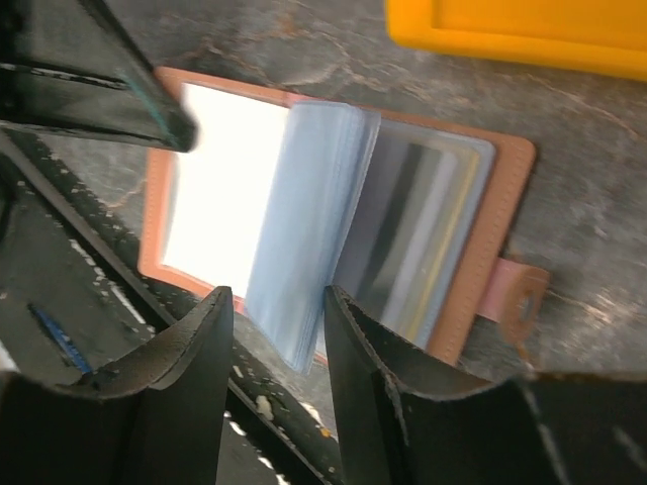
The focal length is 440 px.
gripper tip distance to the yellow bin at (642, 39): 0.119m.
